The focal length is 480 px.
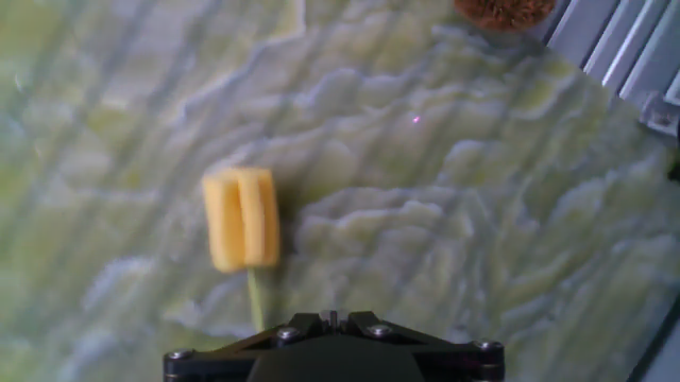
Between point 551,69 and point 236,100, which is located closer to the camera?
point 236,100

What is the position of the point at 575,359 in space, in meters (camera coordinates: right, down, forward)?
(0.206, 0.154, 0.429)

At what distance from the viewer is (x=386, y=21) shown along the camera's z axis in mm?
373

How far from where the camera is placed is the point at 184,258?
36.8cm

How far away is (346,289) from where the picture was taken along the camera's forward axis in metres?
0.390

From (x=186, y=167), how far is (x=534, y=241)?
0.960ft

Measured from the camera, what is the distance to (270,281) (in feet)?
1.245

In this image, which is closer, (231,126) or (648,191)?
(231,126)

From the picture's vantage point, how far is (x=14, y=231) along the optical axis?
34.8cm

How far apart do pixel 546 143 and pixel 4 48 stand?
41.7cm

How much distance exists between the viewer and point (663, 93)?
0.417 m

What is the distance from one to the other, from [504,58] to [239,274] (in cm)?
27.3

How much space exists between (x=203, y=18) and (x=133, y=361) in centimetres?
26.4

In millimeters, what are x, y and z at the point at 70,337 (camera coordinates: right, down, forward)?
(-204, 114, 361)

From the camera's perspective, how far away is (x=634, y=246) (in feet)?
1.400

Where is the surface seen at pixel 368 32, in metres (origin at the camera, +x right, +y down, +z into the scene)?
(0.019, -0.119, 0.372)

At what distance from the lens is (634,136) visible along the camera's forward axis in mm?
416

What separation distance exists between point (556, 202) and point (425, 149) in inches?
4.92

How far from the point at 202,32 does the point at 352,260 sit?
208mm

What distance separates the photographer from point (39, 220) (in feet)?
1.147

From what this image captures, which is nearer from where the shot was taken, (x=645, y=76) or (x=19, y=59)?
(x=19, y=59)
